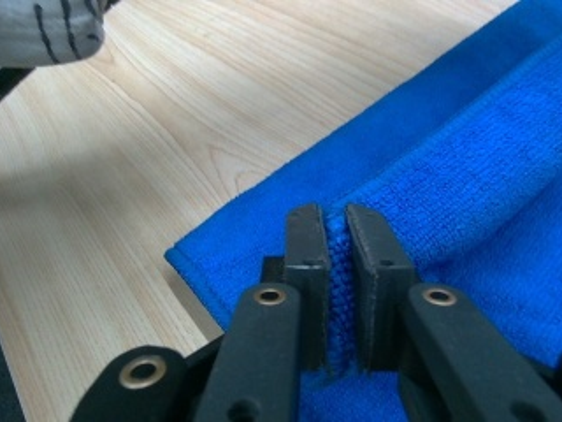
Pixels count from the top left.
**Question:** The spot at pixel (104, 269) or the spot at pixel (497, 245), which one's closer?
**Answer:** It looks like the spot at pixel (497, 245) is nearer.

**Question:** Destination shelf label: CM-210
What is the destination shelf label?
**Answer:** The destination shelf label is CM-210.

**Question:** Tell me how far into the scene the cloth at pixel (540, 176) sits, measured from the camera. In inches, please.
**Answer:** The depth is 5.0 inches.

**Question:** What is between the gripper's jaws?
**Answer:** A fold of the towel.

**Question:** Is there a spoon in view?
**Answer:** No, there's no spoon.

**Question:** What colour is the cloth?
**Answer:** The cloth is bright blue.

**Question:** Let me know the depth of the spot at pixel (65, 401). In inches, please.
**Answer:** Its depth is about 5.7 inches.

